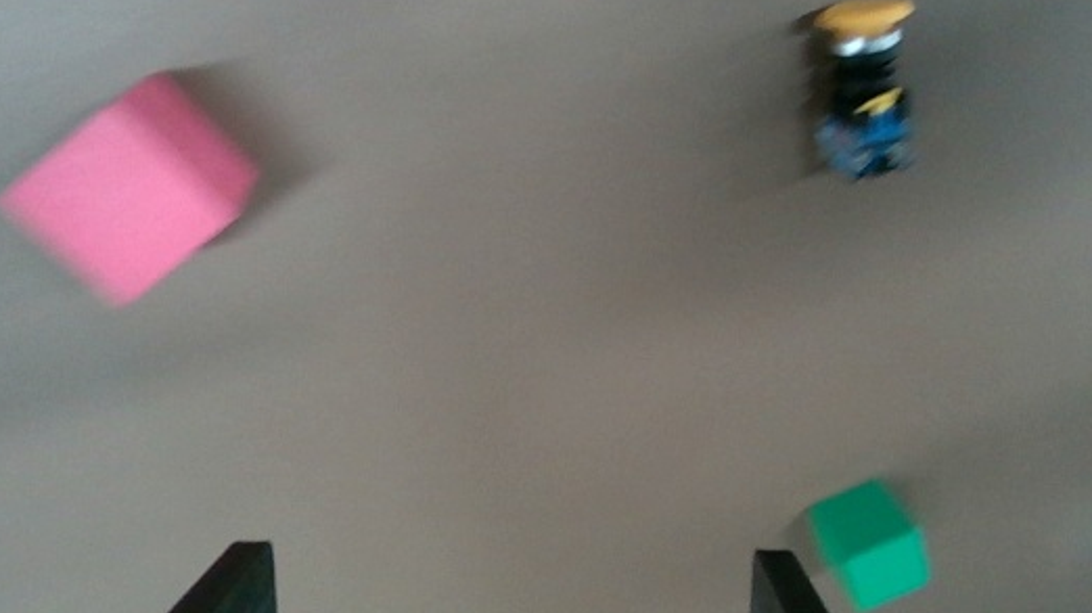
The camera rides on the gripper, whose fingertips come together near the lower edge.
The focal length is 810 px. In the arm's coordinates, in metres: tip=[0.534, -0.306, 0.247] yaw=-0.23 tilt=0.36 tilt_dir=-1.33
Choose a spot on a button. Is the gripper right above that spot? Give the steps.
Button: pixel (865, 91)
Going straight down, the gripper lands at: (452, 213)
Error right in the picture ~ 0.193 m
Error up in the picture ~ 0.052 m
Picture right, in the arm's axes = (cos(yaw), sin(yaw)) = (cos(-0.23), sin(-0.23)) = (0.974, -0.228)
Picture up, in the arm's axes = (-sin(yaw), cos(yaw)) = (0.228, 0.974)
Move = error right * picture right + error up * picture up = 0.193 * (0.974, -0.228) + 0.052 * (0.228, 0.974) = (0.200, 0.007) m
Goal = tip + move = (0.534, -0.306) + (0.200, 0.007) = (0.734, -0.299) m
Length of the move = sqrt(0.200**2 + 0.007**2) = 0.200 m
Lined up (within 0.02 m)? 0.200 >= 0.02, so no
